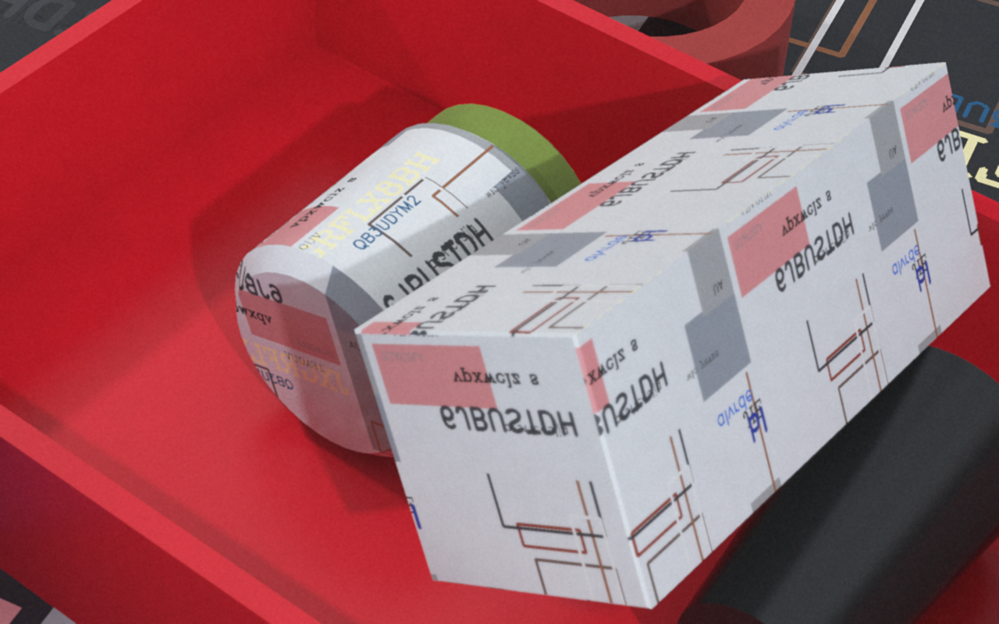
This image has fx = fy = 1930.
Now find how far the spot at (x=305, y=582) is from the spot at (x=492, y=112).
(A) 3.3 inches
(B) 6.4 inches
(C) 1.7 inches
(B)
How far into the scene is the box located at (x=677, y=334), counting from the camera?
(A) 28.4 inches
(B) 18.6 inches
(B)
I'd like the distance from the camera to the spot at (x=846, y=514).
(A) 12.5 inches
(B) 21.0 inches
(B)
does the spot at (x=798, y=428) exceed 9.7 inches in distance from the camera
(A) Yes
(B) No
(A)
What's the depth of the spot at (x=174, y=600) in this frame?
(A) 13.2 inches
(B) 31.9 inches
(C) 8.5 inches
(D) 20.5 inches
(D)
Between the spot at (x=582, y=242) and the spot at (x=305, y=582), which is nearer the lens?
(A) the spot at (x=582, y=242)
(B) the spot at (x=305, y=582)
(A)
